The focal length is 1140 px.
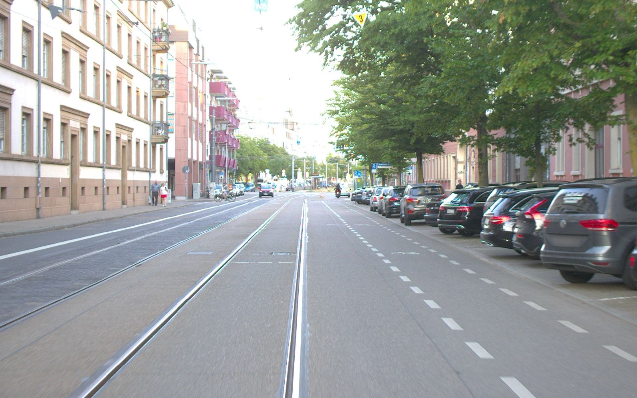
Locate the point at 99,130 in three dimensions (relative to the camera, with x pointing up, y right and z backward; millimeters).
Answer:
(3149, -10624, -55561)

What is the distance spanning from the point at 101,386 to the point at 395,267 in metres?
12.2

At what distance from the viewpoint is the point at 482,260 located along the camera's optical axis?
2241cm

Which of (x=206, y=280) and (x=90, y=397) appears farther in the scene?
(x=206, y=280)

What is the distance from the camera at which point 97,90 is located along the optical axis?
5531 centimetres

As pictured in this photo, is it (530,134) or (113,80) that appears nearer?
(530,134)

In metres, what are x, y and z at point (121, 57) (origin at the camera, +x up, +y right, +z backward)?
(7.39, -10.58, -61.60)

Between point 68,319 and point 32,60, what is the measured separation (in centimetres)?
3213

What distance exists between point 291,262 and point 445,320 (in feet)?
27.8

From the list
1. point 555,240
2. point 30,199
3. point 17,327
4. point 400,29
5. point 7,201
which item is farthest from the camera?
point 30,199

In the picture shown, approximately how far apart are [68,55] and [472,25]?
21.1m

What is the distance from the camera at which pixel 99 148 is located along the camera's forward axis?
55.7m

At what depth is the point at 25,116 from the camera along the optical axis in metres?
41.5

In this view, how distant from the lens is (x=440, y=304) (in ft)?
46.8

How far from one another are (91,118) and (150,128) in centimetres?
1916

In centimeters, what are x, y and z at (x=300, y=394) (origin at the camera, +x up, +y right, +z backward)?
(-140, -11, -805)

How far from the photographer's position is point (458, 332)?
11.6 meters

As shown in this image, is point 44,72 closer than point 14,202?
No

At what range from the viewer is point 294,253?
23.3 metres

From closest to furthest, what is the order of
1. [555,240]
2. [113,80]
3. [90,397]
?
[90,397], [555,240], [113,80]

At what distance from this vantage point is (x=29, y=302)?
13793 millimetres

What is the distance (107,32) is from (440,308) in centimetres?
4738

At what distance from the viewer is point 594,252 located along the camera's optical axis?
53.8 feet
